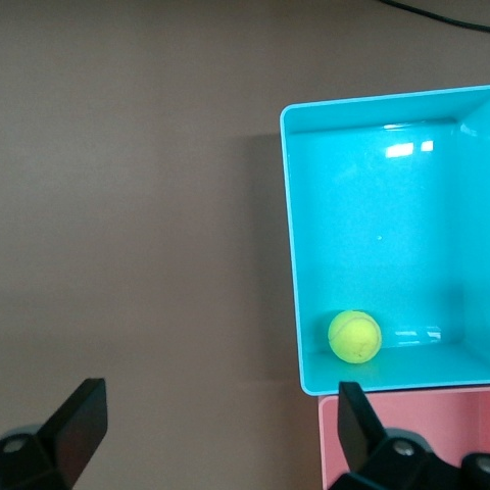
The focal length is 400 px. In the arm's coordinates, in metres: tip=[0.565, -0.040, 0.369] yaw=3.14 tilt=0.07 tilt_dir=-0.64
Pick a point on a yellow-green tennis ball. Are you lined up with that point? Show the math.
Yellow-green tennis ball: at (354, 332)
Spot straight below the gripper: (256, 270)
Error right in the image ≈ 0.120 m
Error up in the image ≈ -0.072 m
Image right, in the arm's axes = (cos(yaw), sin(yaw)) = (cos(3.14), sin(3.14)) = (-1.000, 0.002)
Image up, in the arm's axes = (-sin(yaw), cos(yaw)) = (-0.002, -1.000)
Move = error right × image right + error up × image up = 0.120 × (-1.000, 0.002) + (-0.072) × (-0.002, -1.000) = (-0.120, 0.072) m
New position = tip + move = (0.565, -0.040) + (-0.120, 0.072) = (0.445, 0.032) m
Distance to move = √((-0.120)² + 0.072²) = 0.140 m
Lined up (within 0.02 m)? 0.140 ≥ 0.02, so no
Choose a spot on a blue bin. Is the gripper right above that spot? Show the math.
Blue bin: at (399, 181)
Spot straight below the gripper: (256, 270)
Error right in the image ≈ 0.189 m
Error up in the image ≈ 0.114 m
Image right, in the arm's axes = (cos(yaw), sin(yaw)) = (cos(3.14), sin(3.14)) = (-1.000, 0.002)
Image up, in the arm's axes = (-sin(yaw), cos(yaw)) = (-0.002, -1.000)
Move = error right × image right + error up × image up = 0.189 × (-1.000, 0.002) + 0.114 × (-0.002, -1.000) = (-0.189, -0.114) m
New position = tip + move = (0.565, -0.040) + (-0.189, -0.114) = (0.376, -0.154) m
Distance to move = √((-0.189)² + (-0.114)²) = 0.221 m
Lined up (within 0.02 m)? 0.221 ≥ 0.02, so no
